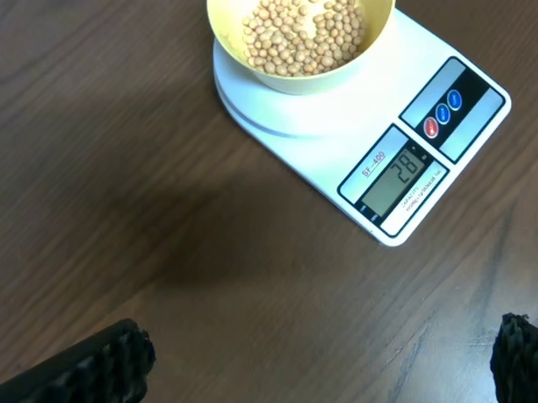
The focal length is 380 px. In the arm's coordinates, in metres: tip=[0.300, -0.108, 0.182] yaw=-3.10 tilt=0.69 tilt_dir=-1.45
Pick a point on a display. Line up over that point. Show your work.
Display: at (402, 178)
Spot straight below the gripper: (337, 314)
Offset right in the image ~ 0.047 m
Offset up in the image ~ 0.097 m
Image right, in the arm's axes = (cos(yaw), sin(yaw)) = (cos(-3.10), sin(-3.10)) = (-0.999, -0.042)
Image up, in the arm's axes = (-sin(yaw), cos(yaw)) = (0.042, -0.999)
Move = offset right * image right + offset up * image up = 0.047 * (-0.999, -0.042) + 0.097 * (0.042, -0.999) = (-0.043, -0.099) m
Target = tip + move = (0.300, -0.108) + (-0.043, -0.099) = (0.257, -0.207) m
Distance to move = sqrt((-0.043)**2 + (-0.099)**2) = 0.108 m
Lined up before the move (within 0.02 m)? 0.108 >= 0.02, so no
